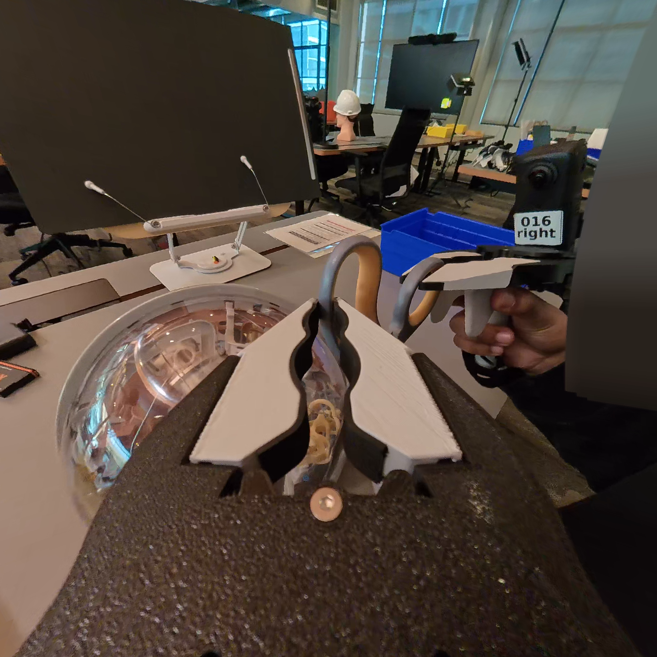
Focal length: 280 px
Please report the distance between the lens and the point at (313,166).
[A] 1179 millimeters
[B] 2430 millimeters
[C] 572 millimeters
C
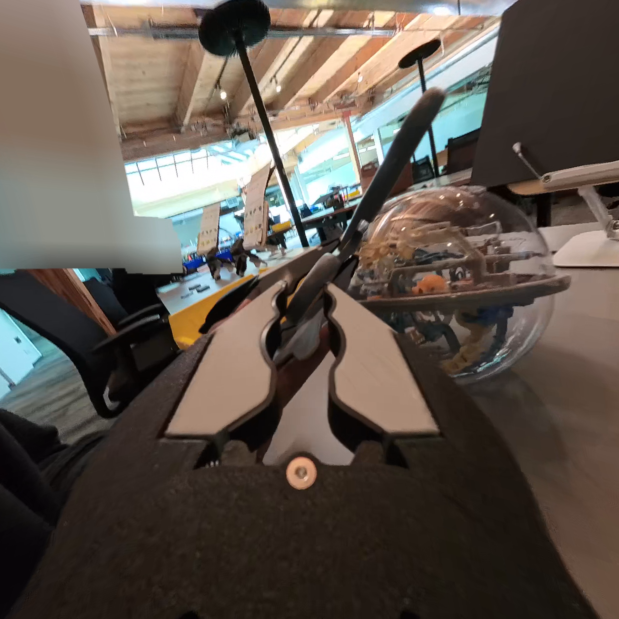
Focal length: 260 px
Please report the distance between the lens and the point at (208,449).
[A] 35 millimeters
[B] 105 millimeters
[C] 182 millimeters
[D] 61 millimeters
D
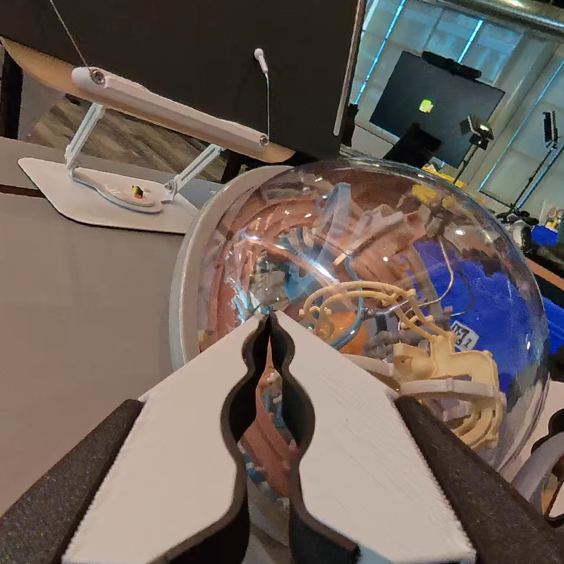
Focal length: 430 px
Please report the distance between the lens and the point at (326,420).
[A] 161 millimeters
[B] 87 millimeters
B
